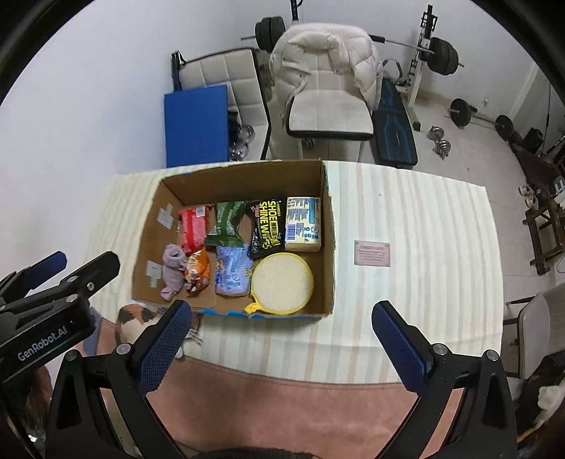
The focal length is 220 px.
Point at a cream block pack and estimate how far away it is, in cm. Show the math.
Location: (303, 224)
Edge pixels: (302, 196), (302, 251)
Apparent size = 251 − 196 = 55 px
Real size ≈ 9.4 cm
Depth = focal length × real size ÷ apparent size = 220 × 9.4 ÷ 55 = 37.6 cm
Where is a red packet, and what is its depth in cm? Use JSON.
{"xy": [193, 226], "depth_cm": 39.7}
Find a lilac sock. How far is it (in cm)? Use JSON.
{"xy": [173, 268], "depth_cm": 34.8}
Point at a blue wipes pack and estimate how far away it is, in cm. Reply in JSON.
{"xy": [231, 270], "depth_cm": 35.0}
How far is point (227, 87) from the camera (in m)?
0.75
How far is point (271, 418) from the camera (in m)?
0.29
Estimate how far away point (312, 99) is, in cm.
95.1
